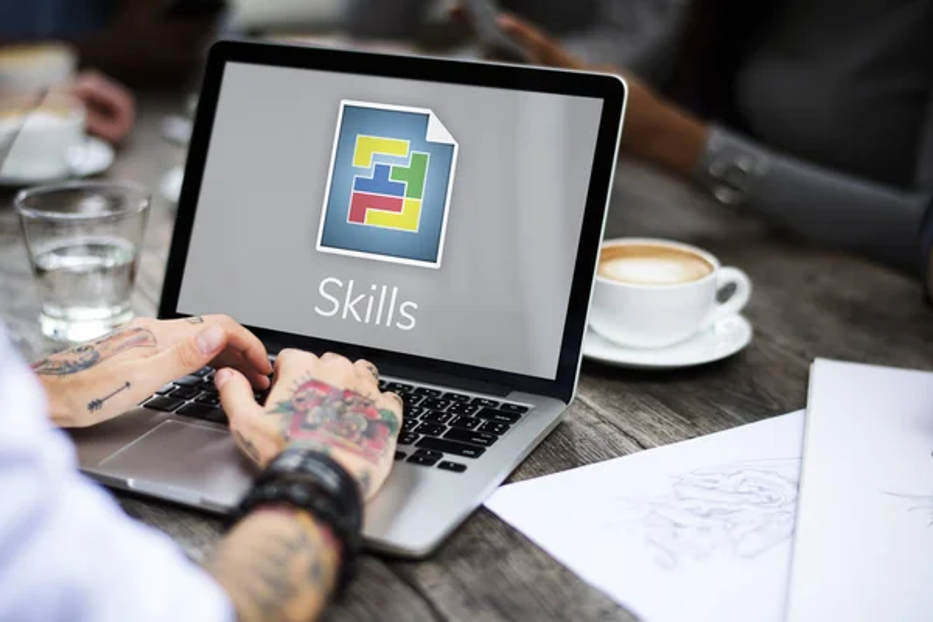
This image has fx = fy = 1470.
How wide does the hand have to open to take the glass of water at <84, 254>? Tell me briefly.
For the glass of water at <84, 254>, the width is 8.0 cm.

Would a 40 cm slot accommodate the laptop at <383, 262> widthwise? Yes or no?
Yes.

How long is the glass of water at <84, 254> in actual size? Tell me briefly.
Taking its longest dimension, the glass of water at <84, 254> measures about 11.7 cm.

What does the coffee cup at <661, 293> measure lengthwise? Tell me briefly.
The span of the coffee cup at <661, 293> along its longest direction is 10.9 cm.

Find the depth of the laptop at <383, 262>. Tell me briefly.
Seen from the camera, the laptop at <383, 262> lies at a depth of 97.3 cm.

